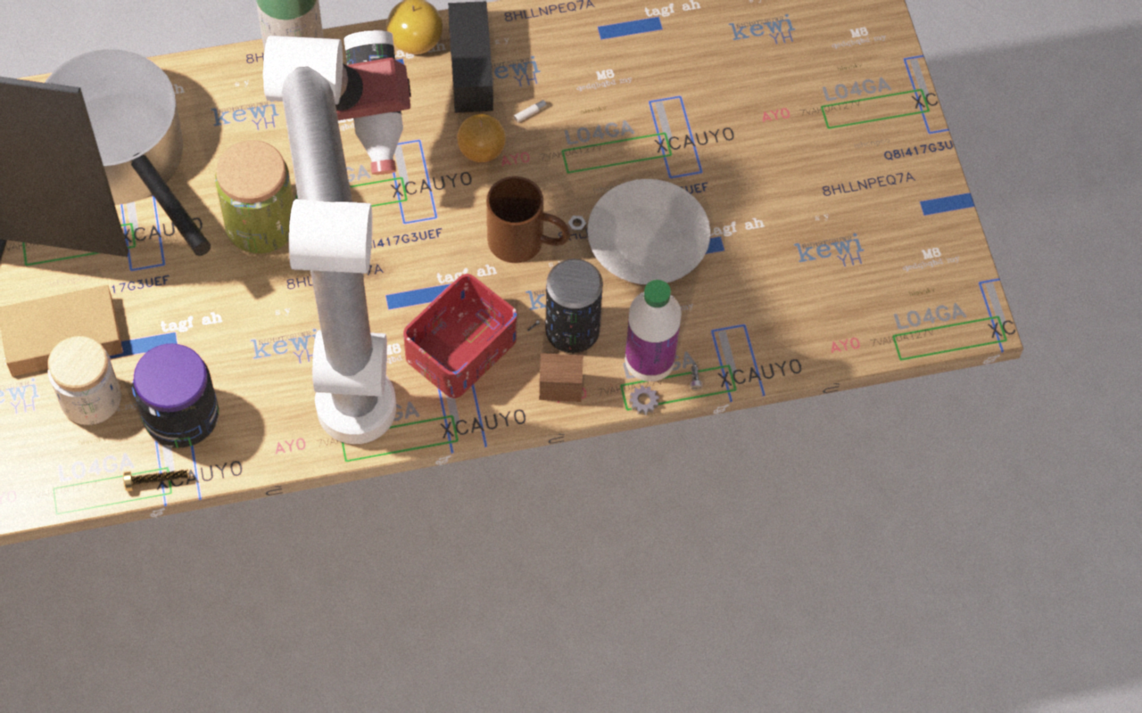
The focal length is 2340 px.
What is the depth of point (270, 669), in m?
3.30
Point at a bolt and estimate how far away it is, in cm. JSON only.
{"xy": [152, 478], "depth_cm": 270.5}
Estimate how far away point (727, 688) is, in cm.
330.0
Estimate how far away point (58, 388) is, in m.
2.68
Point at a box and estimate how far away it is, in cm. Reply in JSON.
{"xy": [56, 324], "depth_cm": 277.1}
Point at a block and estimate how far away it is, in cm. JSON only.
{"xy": [560, 377], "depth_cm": 273.8}
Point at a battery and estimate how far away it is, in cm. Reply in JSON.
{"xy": [530, 110], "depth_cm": 295.5}
